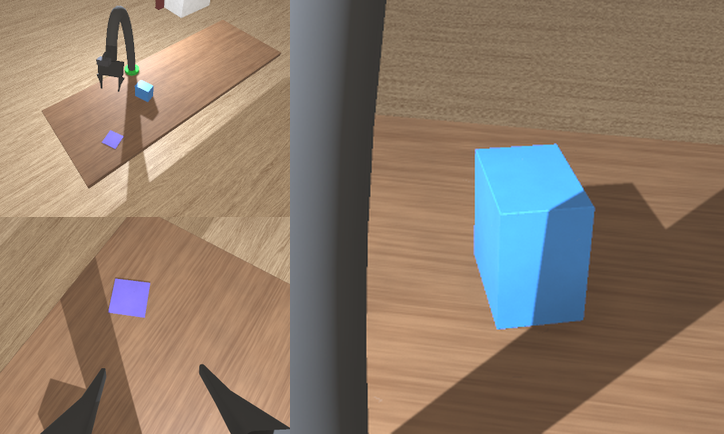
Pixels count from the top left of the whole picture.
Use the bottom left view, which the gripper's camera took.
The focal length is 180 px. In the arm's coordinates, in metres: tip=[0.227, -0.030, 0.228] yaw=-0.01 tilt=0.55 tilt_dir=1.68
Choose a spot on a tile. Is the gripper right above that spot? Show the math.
Tile: pixel (129, 298)
Where the gripper would land: (153, 363)
Gap right in the picture ≈ -0.042 m
Gap up in the picture ≈ 0.136 m
Picture right, in the arm's axes = (cos(yaw), sin(yaw)) = (cos(-0.01), sin(-0.01)) = (1.000, -0.010)
Picture up, in the arm's axes = (-sin(yaw), cos(yaw)) = (0.010, 1.000)
Move = gap right × picture right + gap up × picture up = -0.042 × (1.000, -0.010) + 0.136 × (0.010, 1.000) = (-0.041, 0.136) m
Goal = tip + move = (0.227, -0.030) + (-0.041, 0.136) = (0.186, 0.106) m
Length of the move = √((-0.041)² + 0.136²) = 0.142 m
Lined up (within 0.02 m)? 0.142 ≥ 0.02, so no
